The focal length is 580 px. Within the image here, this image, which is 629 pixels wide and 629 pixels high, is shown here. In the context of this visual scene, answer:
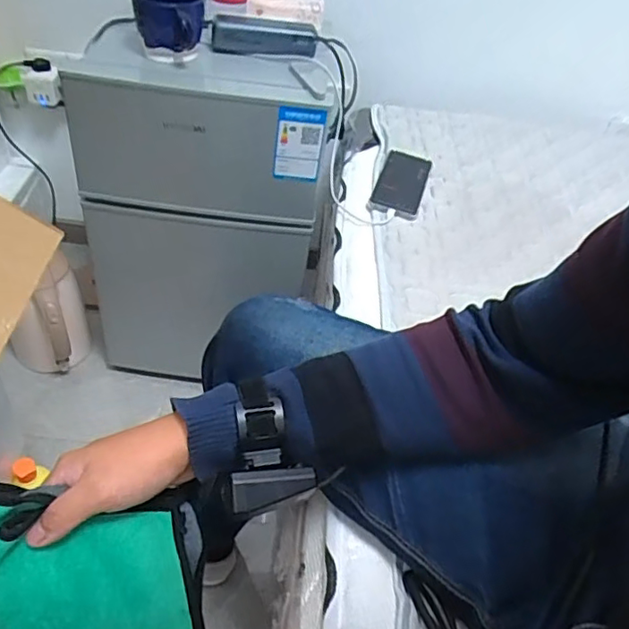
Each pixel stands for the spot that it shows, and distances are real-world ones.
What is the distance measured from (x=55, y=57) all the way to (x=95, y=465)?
115.1cm

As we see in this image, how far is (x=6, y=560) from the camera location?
389 millimetres

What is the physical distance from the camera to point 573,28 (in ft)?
3.762

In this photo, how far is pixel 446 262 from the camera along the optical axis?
85.7 centimetres

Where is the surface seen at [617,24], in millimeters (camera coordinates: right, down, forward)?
(568, -544, 1164)

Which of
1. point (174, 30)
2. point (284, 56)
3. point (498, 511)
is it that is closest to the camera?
point (498, 511)

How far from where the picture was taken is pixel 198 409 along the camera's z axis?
0.428 metres

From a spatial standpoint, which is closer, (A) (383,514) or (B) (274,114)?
(A) (383,514)

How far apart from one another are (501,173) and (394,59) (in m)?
0.325

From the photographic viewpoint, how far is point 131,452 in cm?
40.7

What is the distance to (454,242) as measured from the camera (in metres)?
0.897

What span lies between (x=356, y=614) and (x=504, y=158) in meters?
0.877

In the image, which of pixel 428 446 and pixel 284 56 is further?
pixel 284 56

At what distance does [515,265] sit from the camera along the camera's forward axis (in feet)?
2.910

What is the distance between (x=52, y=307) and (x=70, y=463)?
0.768 meters

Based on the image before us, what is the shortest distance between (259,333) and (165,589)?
9.37 inches

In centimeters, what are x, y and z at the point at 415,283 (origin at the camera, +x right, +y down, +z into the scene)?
(13.8, -4.2, 81.5)

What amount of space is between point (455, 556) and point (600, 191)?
0.824 m

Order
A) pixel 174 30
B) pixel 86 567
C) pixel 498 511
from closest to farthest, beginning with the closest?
1. pixel 86 567
2. pixel 498 511
3. pixel 174 30

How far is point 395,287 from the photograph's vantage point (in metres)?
0.798

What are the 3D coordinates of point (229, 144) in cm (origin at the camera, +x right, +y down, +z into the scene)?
(-13.4, -26.6, 91.5)

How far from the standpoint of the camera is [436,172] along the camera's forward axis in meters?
1.016

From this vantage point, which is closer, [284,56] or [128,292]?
[284,56]
